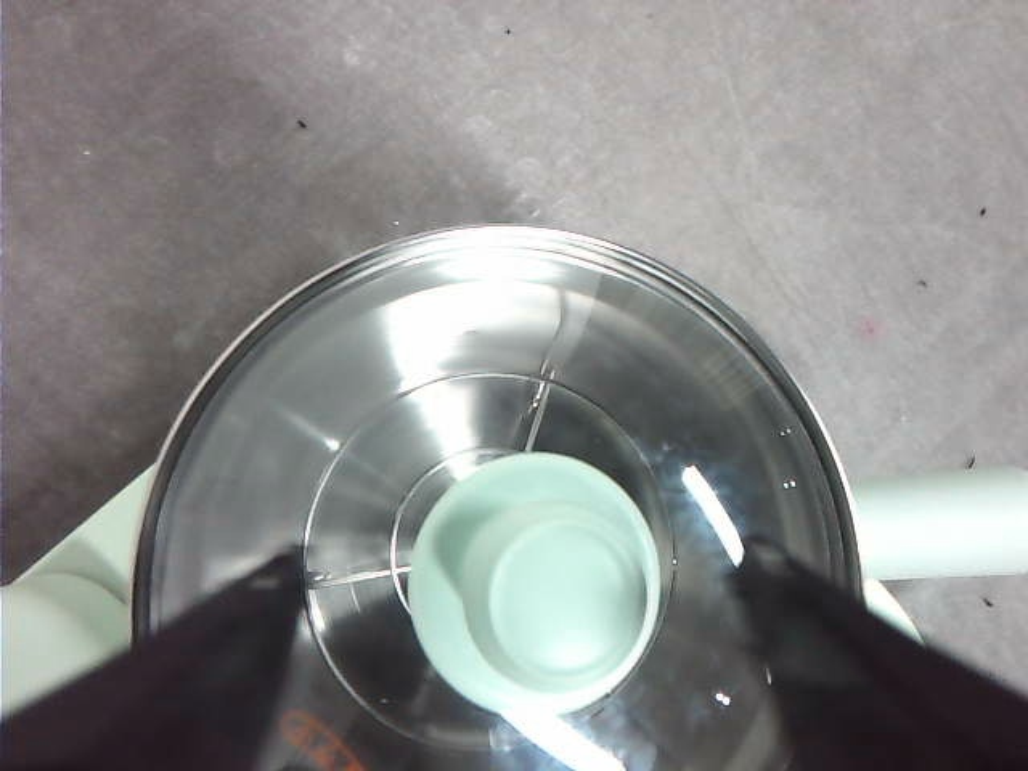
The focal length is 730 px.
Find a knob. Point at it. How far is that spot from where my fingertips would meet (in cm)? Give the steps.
Where the fingertips would meet: at (531, 561), depth: about 12.3 cm
Knob: at (534, 580), depth: about 11.7 cm
Ahead = object depth - fingertip depth = 11.7 - 12.3 = -0.6 cm
Right of the fingertips: about 0.0 cm
Down from the fingertips: about 0.2 cm
Total distance = sqrt(ahead^2 + right^2 + down^2) = sqrt((-0.6)^2 + 0.0^2 + 0.2^2) = 0.6 cm
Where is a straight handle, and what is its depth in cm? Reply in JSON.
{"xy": [948, 521], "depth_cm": 20.3}
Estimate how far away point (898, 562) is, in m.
0.205
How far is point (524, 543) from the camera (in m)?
0.118
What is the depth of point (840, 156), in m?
0.351
